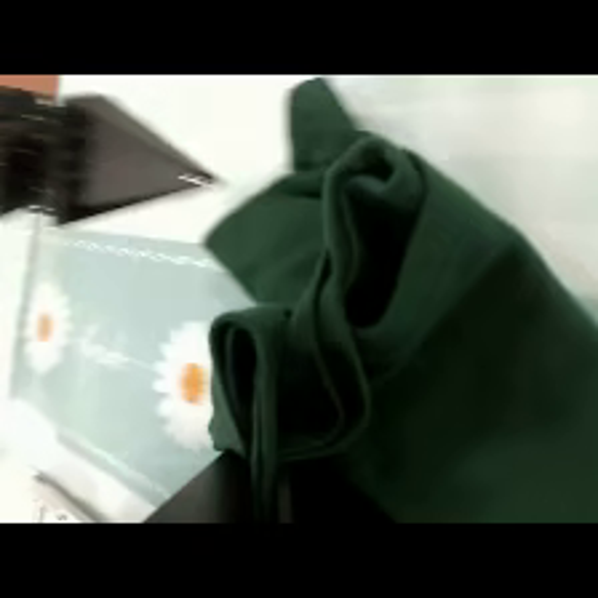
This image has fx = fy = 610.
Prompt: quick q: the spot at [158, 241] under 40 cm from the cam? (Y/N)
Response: N.

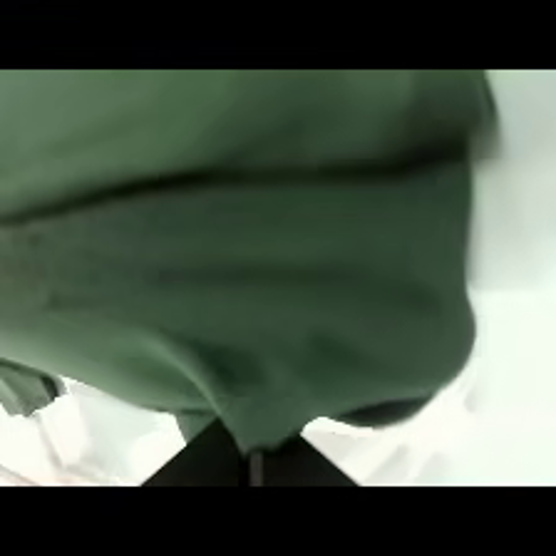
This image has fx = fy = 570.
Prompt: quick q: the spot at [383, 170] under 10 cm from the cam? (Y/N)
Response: N.

